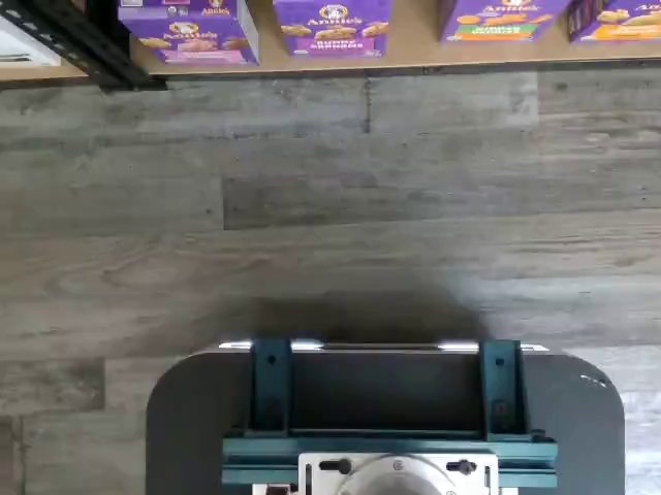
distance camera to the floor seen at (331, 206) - 99 centimeters.
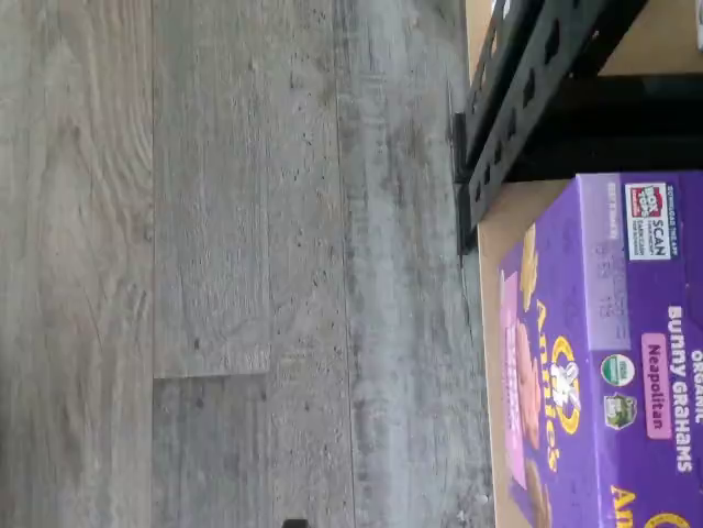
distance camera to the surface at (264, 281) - 49 centimeters.
